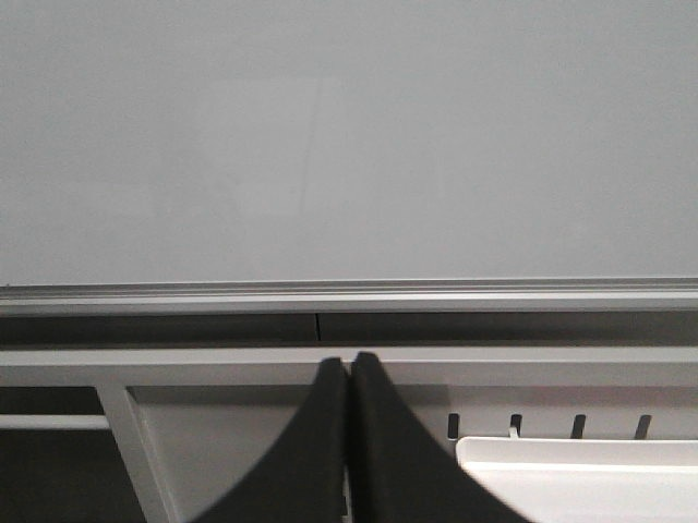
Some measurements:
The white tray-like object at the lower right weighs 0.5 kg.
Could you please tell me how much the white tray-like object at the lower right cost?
I'm sorry, but I can't tell its price from the photo.
how far away is the spot at column 579, row 425 from the point at column 659, row 71
230 millimetres.
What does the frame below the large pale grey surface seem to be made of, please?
It seems to be metal.
So how far away from us is the spot at column 579, row 425 in this picture?
360 millimetres.
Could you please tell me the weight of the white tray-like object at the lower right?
It weighs 0.5 kg.
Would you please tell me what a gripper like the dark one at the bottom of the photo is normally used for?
Grasping and holding objects.
Is the distance from the camera to the point at column 51, row 178 smaller than the distance from the camera to the point at column 393, row 472? Write 1 for yes and 0 for no.
0
